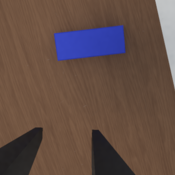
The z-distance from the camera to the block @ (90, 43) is 30cm.
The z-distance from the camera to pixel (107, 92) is 34cm.
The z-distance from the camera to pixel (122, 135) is 35cm.
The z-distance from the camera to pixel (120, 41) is 30cm.
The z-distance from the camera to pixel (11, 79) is 33cm.
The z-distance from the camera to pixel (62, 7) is 31cm.
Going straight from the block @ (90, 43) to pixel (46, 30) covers 7cm.
